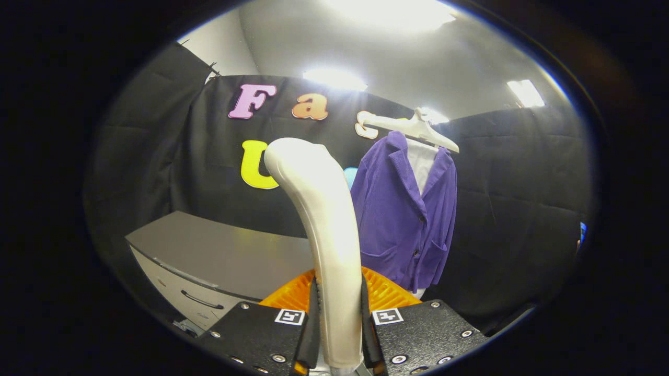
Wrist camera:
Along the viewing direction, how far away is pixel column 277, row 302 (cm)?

8 cm

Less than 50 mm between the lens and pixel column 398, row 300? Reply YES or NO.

NO

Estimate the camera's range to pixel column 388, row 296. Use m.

0.09 m

